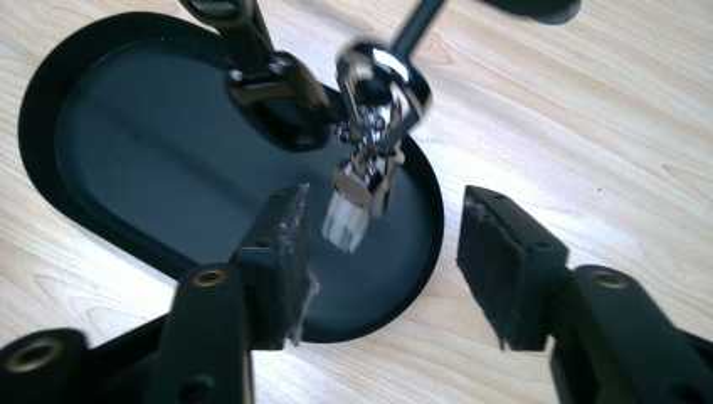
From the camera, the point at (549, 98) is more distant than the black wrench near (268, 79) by 11.8 centimeters.
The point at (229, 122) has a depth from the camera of 26.9 centimeters.
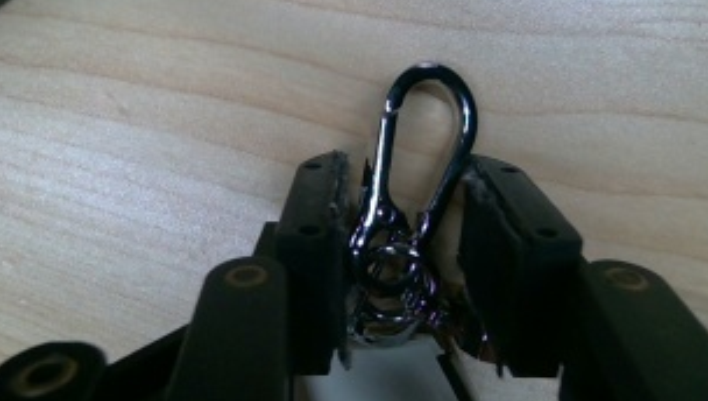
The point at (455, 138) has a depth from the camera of 10.6 centimeters.
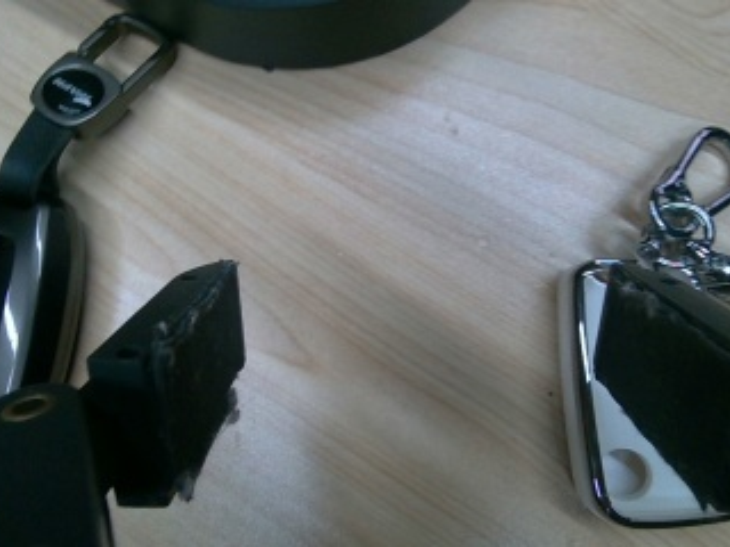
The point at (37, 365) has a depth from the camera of 13.3 centimeters.
